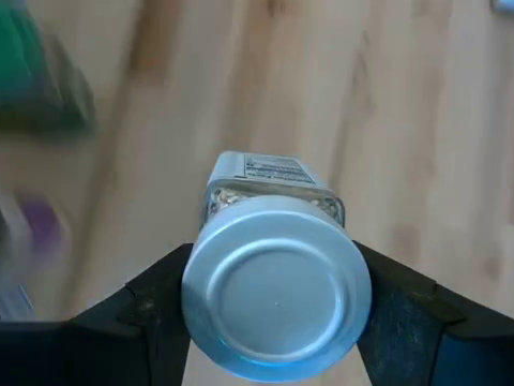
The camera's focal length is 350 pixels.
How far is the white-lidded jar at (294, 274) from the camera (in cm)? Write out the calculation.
True size ≈ 4.2 cm
Opposite edges: (193, 248), (371, 294)
Size in pixels = √((371 - 193)² + (294 - 248)²) = 184 px
Distance from the camera = focal length × true size / size in pixels = 350 × 4.2 / 184 = 8.0 cm
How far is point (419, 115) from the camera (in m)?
0.34
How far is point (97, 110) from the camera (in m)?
0.29
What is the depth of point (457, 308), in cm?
6.3
